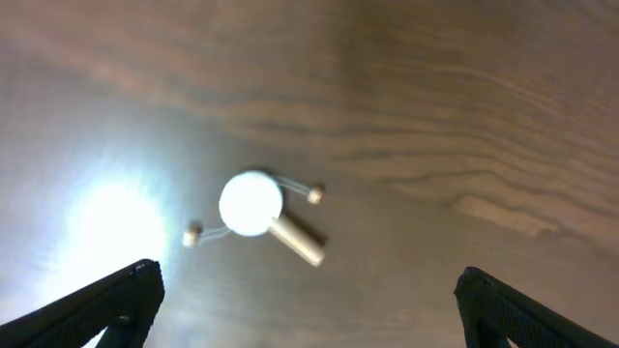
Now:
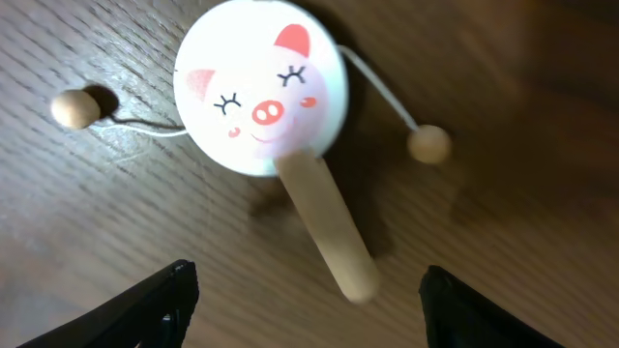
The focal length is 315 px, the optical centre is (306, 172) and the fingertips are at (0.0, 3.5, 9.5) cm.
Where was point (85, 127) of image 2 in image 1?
[195, 243]
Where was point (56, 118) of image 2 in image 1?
[185, 244]
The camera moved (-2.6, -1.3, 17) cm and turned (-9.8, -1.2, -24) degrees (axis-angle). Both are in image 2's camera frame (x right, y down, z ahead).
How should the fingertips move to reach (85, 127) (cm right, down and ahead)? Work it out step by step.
Same point in image 1: (195, 243)
Lens distortion: small
With the camera's turn undone = (195, 243) rotated by (9.8, 1.2, 24) degrees = (195, 141)
Parallax in x = 195 - 85 = 110 px
Pixels from centre = 195 - 306 = -111 px
Depth = (focal length * move right - pixels from centre * move ahead) / parallax = (315 * (-2.6) - (-111) * 17) / 110 = (-819 - (-1887)) / 110 = 1068 / 110 = 9.7 cm
Right of the camera = (x - centre x) * depth / focal length = (85 - 306) * 9.7 / 315 = -6.8 cm
Down from the camera = (y - centre y) * depth / focal length = (127 - 172) * 9.7 / 315 = -1.4 cm
From the fingertips = (right, down, depth) - fingertips = (-6.8, -1.4, 9.7) - (0.0, 3.5, 9.5) = (-6.8, -4.9, 0.2) cm
Is that point where the fingertips would close? no
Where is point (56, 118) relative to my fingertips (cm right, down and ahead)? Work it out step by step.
Same point in image 1: (185, 244)
Lens distortion: small
With the camera's turn undone = (185, 244) rotated by (9.8, 1.2, 24) degrees = (186, 138)
Parallax in x = 186 - 56 = 130 px
Pixels from centre = 186 - 306 = -120 px
Depth = (focal length * move right - pixels from centre * move ahead) / parallax = (315 * (-2.6) - (-120) * 17) / 130 = (-819 - (-2040)) / 130 = 1221 / 130 = 9.4 cm
Right of the camera ~ -7.6 cm
Down from the camera ~ -1.6 cm
From the fingertips = (right, down, depth) - fingertips = (-7.6, -1.6, 9.4) - (0.0, 3.5, 9.5) = (-7.6, -5.1, -0.1) cm
Is that point where the fingertips would close? no
